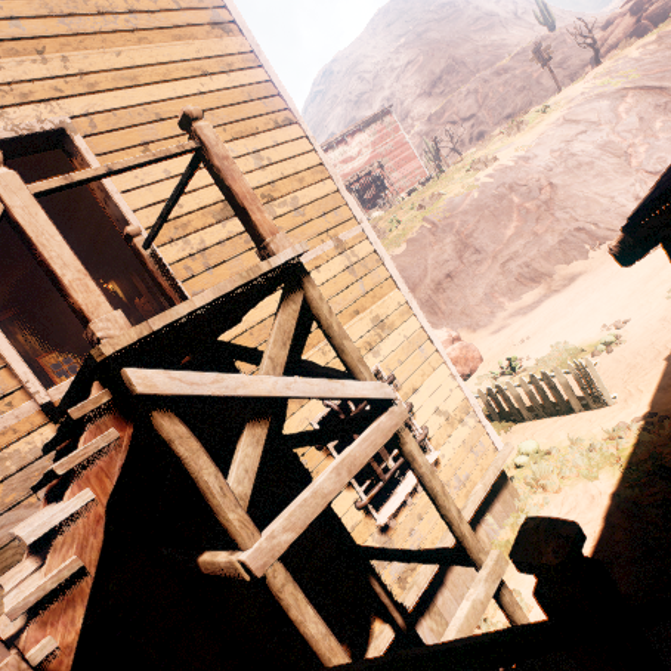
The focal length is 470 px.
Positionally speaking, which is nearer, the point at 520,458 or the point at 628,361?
the point at 520,458

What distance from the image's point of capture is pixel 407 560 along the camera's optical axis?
14.4 feet

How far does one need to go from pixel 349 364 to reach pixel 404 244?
66.4 feet

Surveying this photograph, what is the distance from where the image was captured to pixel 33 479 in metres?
3.66

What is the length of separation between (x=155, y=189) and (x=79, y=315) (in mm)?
3110

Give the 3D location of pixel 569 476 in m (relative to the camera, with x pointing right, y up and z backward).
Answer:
(3.69, -2.25, -7.41)

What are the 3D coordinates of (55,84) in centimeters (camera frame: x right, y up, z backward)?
(-283, 250, -494)

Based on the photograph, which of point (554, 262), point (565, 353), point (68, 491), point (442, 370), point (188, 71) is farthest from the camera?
point (554, 262)

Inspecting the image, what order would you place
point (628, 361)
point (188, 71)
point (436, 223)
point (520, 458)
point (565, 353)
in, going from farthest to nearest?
point (436, 223) → point (565, 353) → point (628, 361) → point (520, 458) → point (188, 71)

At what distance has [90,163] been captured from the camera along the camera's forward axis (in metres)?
4.75

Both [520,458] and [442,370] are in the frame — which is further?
[520,458]

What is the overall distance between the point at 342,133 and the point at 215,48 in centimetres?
3432

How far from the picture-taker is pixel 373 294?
6731 millimetres

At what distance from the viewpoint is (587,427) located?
8483 mm

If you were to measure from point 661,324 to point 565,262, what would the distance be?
981 cm

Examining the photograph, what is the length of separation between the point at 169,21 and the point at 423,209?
19.7m

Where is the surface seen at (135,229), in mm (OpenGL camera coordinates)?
(-1912, 989, -4561)

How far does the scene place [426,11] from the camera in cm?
7469

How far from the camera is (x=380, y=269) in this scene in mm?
6982

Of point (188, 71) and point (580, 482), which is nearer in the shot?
point (188, 71)

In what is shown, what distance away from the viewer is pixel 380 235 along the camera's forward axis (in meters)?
25.7

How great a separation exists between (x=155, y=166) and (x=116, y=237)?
7.29 metres

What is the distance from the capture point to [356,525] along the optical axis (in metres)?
5.31
